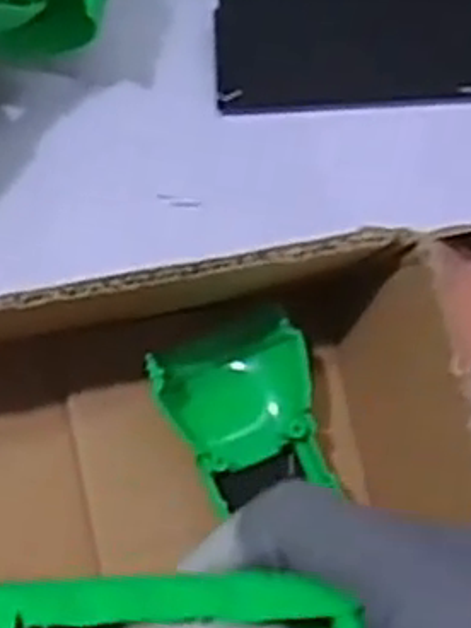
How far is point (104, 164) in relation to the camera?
0.34 metres

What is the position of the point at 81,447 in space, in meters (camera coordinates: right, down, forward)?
(-0.053, 0.046, 0.363)

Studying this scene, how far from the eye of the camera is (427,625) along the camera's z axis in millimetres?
222

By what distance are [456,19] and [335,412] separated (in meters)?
0.13

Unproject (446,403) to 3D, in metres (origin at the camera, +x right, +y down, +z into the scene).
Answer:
(0.061, 0.027, 0.326)

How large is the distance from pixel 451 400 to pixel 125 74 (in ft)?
0.46

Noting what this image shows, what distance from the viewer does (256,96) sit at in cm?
34.8

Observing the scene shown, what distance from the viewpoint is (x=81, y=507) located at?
35.9 cm

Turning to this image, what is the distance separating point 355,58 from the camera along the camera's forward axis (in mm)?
358

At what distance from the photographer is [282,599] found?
0.767 feet

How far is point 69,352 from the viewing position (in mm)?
363

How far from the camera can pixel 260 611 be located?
9.10 inches

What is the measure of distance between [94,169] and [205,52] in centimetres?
5.0

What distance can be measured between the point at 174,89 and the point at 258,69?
0.088ft

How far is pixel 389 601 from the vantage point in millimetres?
224

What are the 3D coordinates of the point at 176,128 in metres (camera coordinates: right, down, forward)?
(-0.019, -0.057, 0.344)
